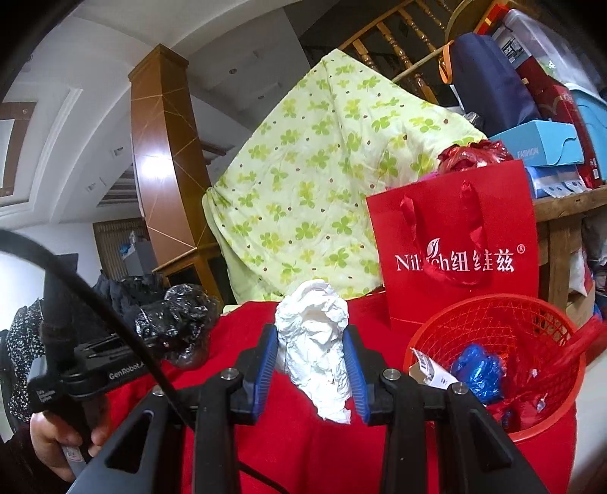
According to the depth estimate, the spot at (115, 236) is 3.4 meters from the camera.
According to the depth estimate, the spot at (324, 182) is 1.2 meters from the camera.
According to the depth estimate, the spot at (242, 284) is 1.4 meters from the camera.
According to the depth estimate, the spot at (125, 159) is 2.3 meters from the camera.
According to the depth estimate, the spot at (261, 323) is 0.9 meters from the camera.
